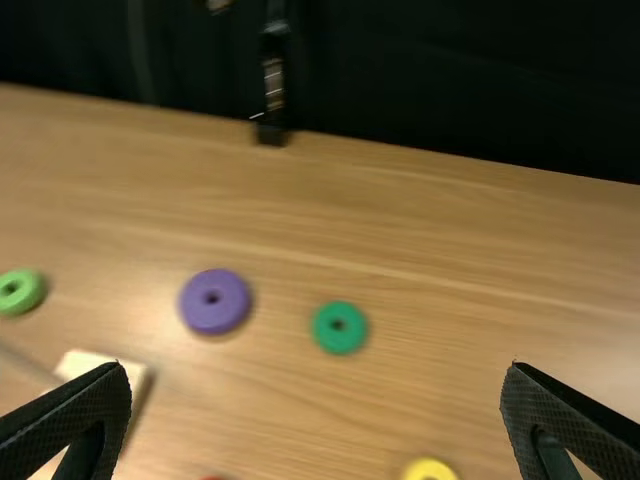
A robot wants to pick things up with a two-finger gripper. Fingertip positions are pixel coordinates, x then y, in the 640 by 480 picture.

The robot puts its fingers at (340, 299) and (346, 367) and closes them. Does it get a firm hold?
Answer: Yes

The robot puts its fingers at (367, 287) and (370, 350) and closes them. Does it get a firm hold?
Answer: No

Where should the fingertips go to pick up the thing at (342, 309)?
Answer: [[303, 323], [375, 339]]

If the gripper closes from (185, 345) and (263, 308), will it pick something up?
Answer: No

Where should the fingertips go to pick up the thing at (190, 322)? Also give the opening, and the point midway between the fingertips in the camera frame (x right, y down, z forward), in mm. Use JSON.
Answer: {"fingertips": [[177, 321], [254, 288]], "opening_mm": 90, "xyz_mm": [-108, 71, 434]}

